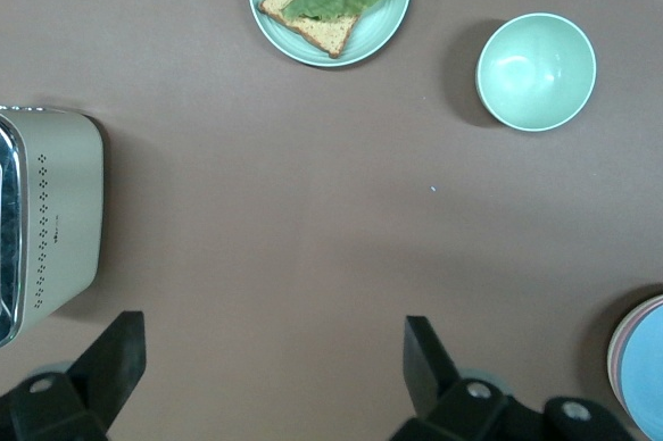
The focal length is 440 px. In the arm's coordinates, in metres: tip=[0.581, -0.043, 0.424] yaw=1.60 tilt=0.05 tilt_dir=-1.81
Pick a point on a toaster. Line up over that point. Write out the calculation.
Toaster: pixel (17, 225)
Going straight down, the gripper lands at: (310, 195)
Offset right in the image ≈ -0.283 m
Offset up in the image ≈ -0.005 m
Image right, in the arm's axes = (cos(yaw), sin(yaw)) = (cos(1.60), sin(1.60)) = (-0.029, 1.000)
Image up, in the arm's axes = (-sin(yaw), cos(yaw)) = (-1.000, -0.029)
Move = offset right * image right + offset up * image up = -0.283 * (-0.029, 1.000) + (-0.005) * (-1.000, -0.029) = (0.013, -0.283) m
Target = tip + move = (0.581, -0.043) + (0.013, -0.283) = (0.594, -0.326) m
Distance to move = sqrt(0.013^2 + (-0.283)^2) = 0.283 m
Lined up already (within 0.02 m)? 0.283 >= 0.02, so no
